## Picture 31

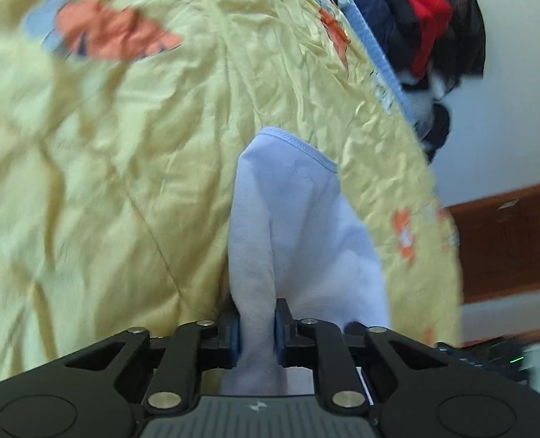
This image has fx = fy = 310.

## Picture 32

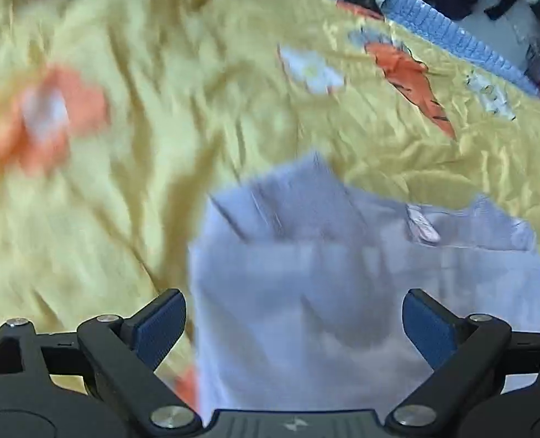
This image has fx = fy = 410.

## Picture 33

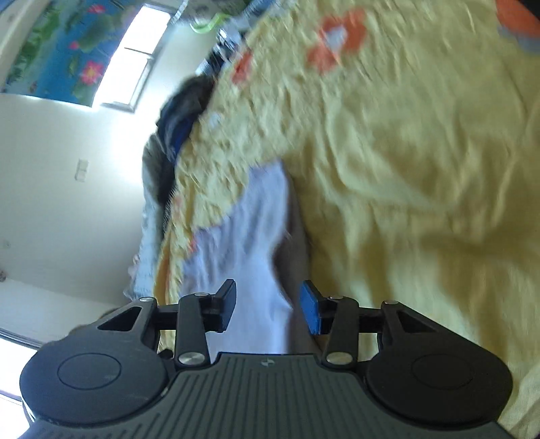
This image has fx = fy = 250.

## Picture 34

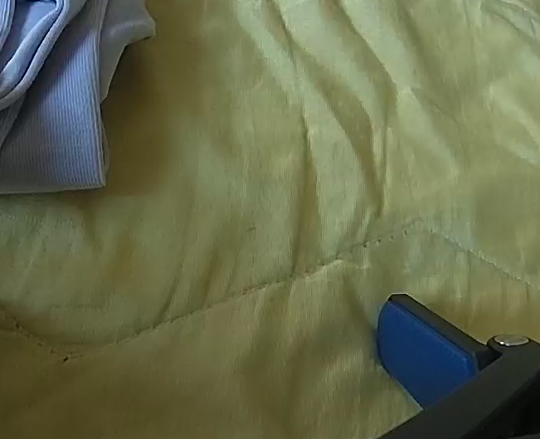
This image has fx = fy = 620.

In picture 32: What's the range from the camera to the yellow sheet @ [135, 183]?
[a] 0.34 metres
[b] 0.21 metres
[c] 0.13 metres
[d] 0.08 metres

[b]

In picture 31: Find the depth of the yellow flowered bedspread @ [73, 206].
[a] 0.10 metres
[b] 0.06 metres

[a]

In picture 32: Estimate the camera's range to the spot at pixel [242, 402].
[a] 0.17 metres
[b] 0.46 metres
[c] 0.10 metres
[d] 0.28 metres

[a]

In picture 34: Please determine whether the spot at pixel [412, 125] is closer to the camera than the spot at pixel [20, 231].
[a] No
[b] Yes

[a]

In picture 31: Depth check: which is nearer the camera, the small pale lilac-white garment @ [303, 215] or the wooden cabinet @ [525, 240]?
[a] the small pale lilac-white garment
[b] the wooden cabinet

[a]

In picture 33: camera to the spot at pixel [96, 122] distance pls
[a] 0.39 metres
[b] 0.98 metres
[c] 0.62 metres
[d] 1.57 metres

[d]

